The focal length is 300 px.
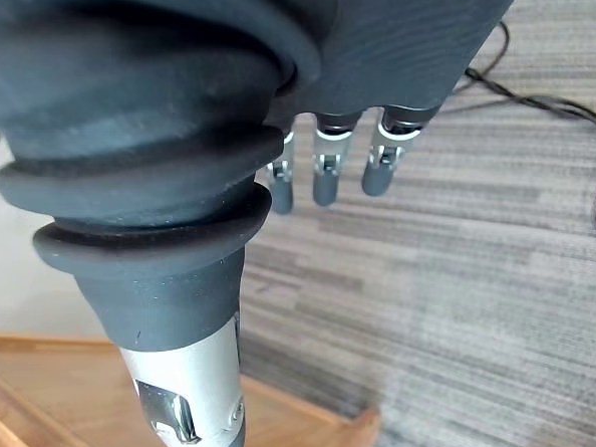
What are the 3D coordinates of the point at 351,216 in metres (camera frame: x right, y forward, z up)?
(0.100, 0.563, 0.013)

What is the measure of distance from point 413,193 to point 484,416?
0.342m

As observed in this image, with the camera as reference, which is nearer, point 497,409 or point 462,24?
point 462,24

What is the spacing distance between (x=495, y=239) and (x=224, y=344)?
0.513 metres

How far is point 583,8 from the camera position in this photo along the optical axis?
52.4 cm

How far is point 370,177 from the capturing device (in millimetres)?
186

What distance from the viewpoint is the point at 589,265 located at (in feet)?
1.362

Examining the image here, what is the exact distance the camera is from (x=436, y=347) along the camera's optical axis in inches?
17.66

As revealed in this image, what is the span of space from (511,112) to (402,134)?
20.00 inches

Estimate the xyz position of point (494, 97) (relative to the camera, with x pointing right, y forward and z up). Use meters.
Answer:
(0.335, 0.533, 0.213)

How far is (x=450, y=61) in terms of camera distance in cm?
7.3

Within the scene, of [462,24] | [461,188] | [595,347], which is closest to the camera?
[462,24]

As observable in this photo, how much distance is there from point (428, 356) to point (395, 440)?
5.06 inches

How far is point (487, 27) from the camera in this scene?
64 millimetres

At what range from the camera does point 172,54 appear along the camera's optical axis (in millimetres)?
39

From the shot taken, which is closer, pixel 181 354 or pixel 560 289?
pixel 181 354

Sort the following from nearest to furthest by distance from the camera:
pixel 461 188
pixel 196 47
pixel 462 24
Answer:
pixel 196 47 → pixel 462 24 → pixel 461 188

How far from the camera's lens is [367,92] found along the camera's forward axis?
8.4 cm

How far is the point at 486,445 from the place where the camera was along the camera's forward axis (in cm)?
39.0

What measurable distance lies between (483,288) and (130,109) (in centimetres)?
52.2

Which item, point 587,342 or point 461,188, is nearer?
point 587,342

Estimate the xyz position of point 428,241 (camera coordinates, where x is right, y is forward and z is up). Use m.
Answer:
(0.216, 0.501, -0.030)

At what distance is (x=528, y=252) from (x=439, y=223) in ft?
0.408
